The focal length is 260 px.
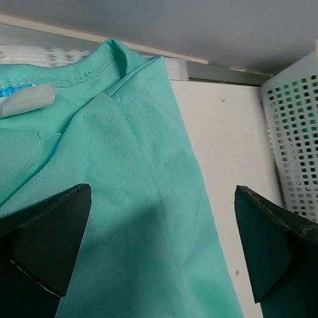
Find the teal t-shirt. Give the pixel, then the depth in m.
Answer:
[136,199], 0.176 m

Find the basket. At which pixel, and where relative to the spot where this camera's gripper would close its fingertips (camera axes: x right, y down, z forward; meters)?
(300,146), offset (0.223, -0.038, 0.249)

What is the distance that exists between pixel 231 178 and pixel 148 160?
148mm

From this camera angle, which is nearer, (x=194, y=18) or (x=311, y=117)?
(x=194, y=18)

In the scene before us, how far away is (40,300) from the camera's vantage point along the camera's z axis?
0.10 meters

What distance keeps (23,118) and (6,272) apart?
0.274 ft

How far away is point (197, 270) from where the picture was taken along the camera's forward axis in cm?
22.0

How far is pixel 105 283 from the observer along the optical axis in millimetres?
152

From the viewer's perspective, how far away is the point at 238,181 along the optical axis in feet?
1.05

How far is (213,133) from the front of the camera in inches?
11.32

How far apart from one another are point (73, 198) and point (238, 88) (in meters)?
0.30

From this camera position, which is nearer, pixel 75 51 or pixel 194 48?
pixel 75 51

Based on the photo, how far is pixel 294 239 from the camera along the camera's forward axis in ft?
0.24

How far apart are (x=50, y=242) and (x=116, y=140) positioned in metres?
0.08

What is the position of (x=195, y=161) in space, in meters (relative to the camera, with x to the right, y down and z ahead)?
(0.035, 0.002, 0.244)

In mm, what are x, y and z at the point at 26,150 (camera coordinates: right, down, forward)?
(-65, -4, 130)

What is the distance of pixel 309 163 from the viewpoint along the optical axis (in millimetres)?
394

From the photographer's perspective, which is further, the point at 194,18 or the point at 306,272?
the point at 194,18

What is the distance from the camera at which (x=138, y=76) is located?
0.20 meters
